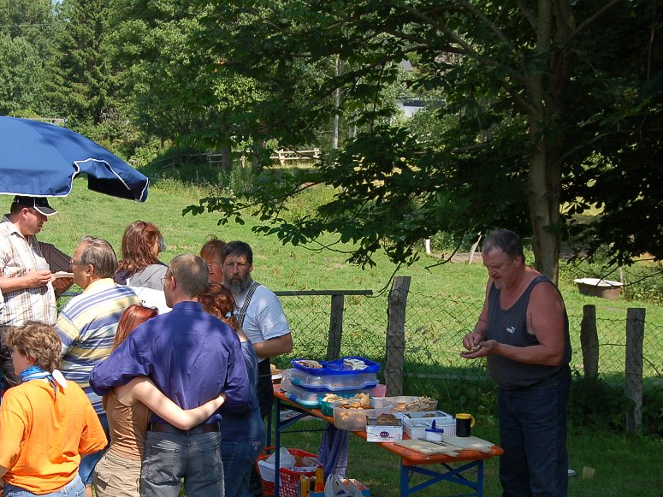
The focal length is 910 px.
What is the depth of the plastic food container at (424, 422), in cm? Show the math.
Edge pixels: (396, 416), (455, 422)
Actual span ≈ 32.8 cm
Apparent span = √((455 − 396)² + (422 − 416)²) = 59 px
Distance = focal length × actual span ÷ apparent span = 910 × 32.8 ÷ 59 = 505.9 cm
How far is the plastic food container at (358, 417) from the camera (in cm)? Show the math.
Edge pixels: (333, 411), (391, 413)
Actual span ≈ 33.0 cm
Apparent span = √((391 − 333)² + (413 − 411)²) = 58 px
Distance = focal length × actual span ÷ apparent span = 910 × 33.0 ÷ 58 = 517.8 cm
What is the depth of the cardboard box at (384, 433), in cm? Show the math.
Edge pixels: (366, 433), (403, 433)
Actual span ≈ 20.0 cm
Apparent span = 403 − 366 = 37 px
Distance = focal length × actual span ÷ apparent span = 910 × 20.0 ÷ 37 = 491.9 cm
